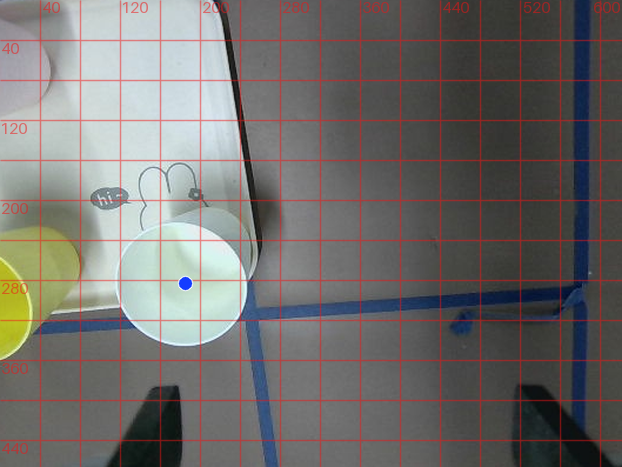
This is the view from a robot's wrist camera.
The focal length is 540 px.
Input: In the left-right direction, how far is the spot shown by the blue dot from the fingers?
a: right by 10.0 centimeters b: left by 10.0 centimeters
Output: b
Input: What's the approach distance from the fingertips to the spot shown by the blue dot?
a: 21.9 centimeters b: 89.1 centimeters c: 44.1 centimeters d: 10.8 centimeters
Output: a
